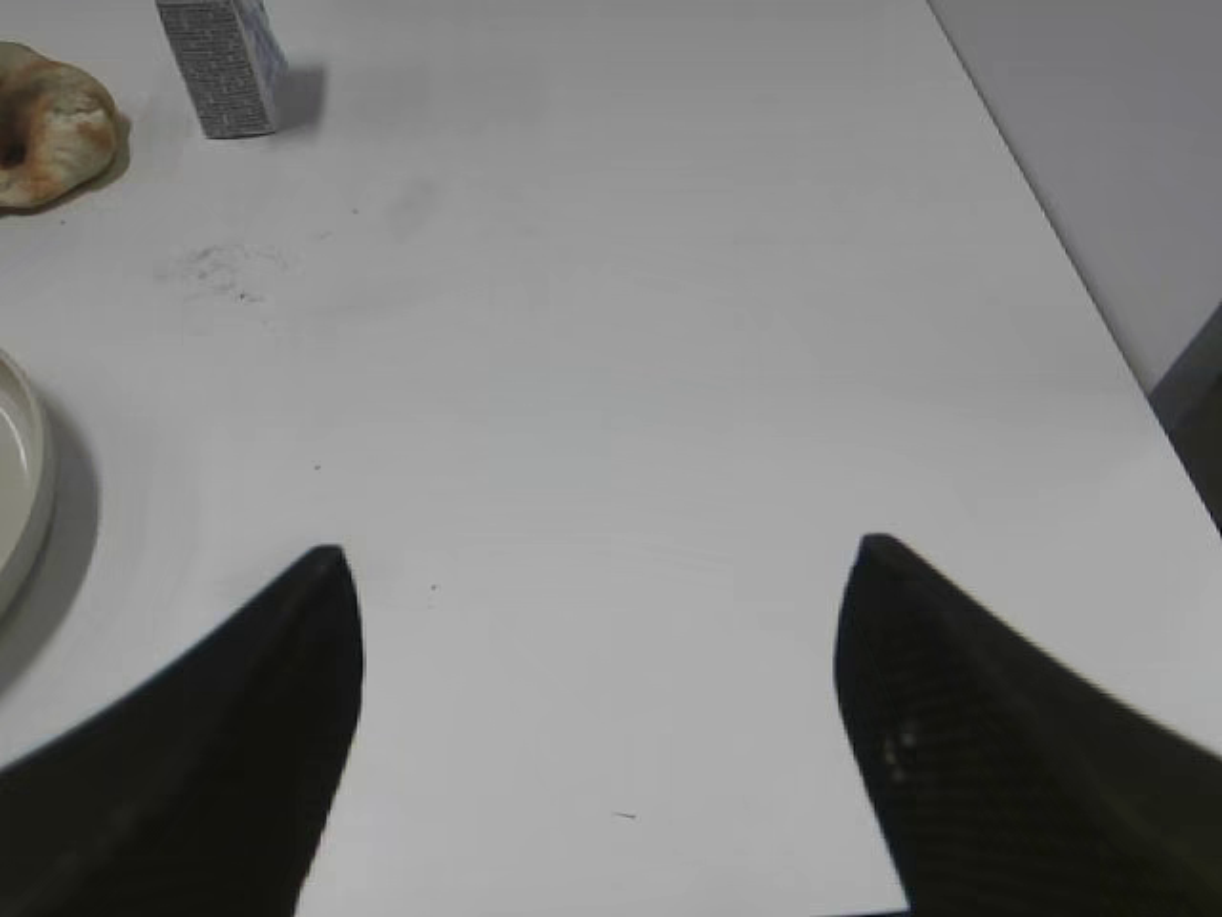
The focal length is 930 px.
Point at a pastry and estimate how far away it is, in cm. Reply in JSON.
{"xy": [52, 125], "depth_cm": 46.5}
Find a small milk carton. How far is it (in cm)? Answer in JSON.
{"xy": [224, 62], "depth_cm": 46.8}
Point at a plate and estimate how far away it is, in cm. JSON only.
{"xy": [18, 488], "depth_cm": 36.5}
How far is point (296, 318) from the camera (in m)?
0.44
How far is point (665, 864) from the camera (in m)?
0.28
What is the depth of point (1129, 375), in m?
0.40
